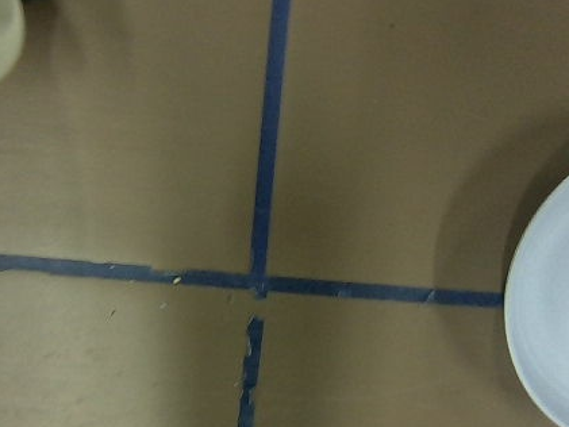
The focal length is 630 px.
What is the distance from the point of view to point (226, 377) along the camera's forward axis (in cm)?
37.6

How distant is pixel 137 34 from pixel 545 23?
0.230 m

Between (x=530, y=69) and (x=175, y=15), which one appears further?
(x=530, y=69)

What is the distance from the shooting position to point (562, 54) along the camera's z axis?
381 millimetres

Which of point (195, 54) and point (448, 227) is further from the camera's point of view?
point (448, 227)

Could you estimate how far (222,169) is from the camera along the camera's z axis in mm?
360

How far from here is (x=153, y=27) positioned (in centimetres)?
34.4

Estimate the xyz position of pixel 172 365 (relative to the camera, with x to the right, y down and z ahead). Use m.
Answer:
(-0.068, 0.092, 0.370)

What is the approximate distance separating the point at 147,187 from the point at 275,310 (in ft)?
0.344

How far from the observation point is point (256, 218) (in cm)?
36.6

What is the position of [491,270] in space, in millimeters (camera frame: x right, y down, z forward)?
(126, 36, 393)

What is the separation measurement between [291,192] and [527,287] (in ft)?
0.511

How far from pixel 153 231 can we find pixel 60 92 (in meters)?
0.092

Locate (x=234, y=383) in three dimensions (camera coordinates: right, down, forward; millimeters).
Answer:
(-31, 104, 377)

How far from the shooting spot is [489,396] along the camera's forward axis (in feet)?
1.327

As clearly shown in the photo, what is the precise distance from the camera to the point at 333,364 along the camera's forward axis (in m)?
0.385

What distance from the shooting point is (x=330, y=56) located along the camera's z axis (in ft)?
1.183

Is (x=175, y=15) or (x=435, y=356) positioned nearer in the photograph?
(x=175, y=15)

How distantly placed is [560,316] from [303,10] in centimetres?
24.2

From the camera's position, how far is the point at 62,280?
0.354 meters

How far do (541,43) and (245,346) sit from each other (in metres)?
0.245
